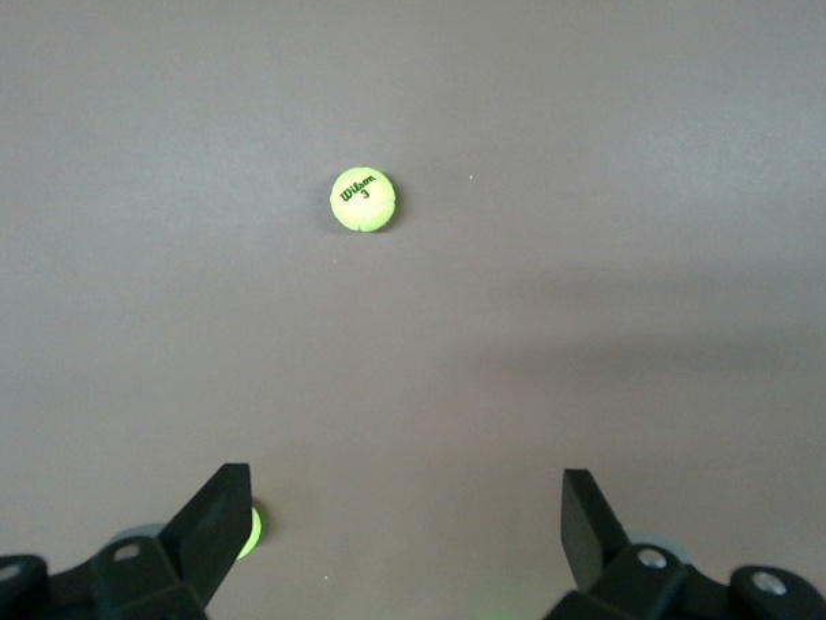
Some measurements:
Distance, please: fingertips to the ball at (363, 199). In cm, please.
41.9 cm in a straight line.

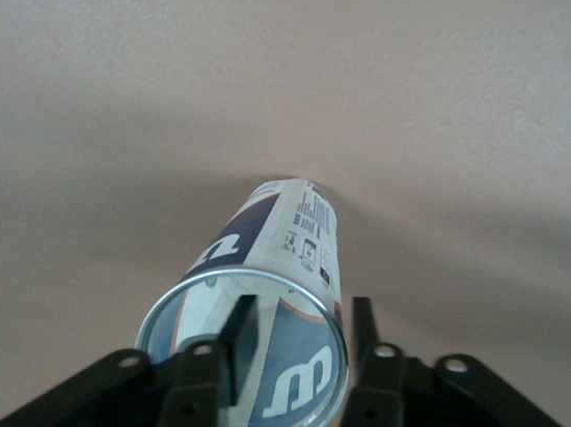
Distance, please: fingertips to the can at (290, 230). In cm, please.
5.0 cm in a straight line.

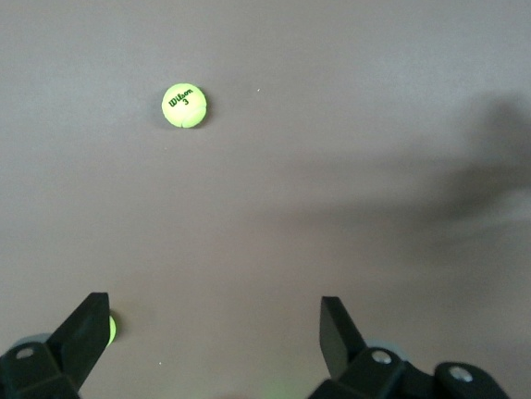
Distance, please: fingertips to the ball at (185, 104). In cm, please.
41.7 cm in a straight line.

